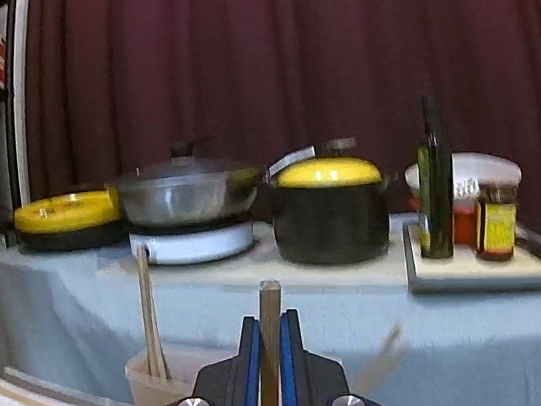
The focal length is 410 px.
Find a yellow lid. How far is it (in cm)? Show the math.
Location: (316, 171)
Edge pixels: (278, 173), (379, 170)
Span in pixels = √((379 − 278)² + (173 − 170)²) = 101 px
Real span ≈ 17.6 cm
Distance = focal length × real span ÷ span in pixels = 410 × 17.6 ÷ 101 = 71.4 cm
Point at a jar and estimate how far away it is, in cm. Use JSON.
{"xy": [497, 197], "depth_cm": 55.2}
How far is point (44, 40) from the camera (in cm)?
108.6
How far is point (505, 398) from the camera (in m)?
0.452
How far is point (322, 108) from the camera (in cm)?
100.8
